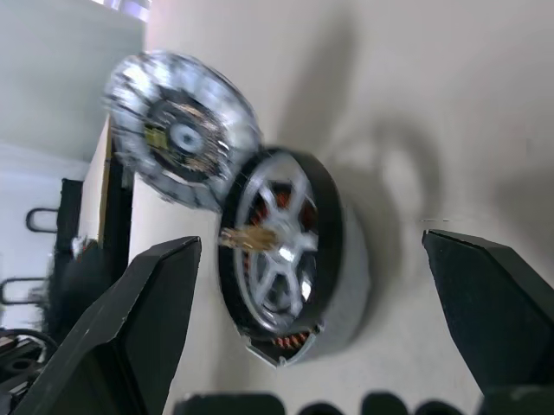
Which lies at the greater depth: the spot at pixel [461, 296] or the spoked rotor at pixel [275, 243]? spoked rotor at pixel [275, 243]
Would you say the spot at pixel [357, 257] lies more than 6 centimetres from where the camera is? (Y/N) Y
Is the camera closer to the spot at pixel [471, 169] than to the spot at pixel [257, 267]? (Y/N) Y
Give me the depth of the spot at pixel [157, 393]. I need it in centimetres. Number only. 6.9
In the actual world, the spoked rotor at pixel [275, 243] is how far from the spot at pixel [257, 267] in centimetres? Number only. 2.3
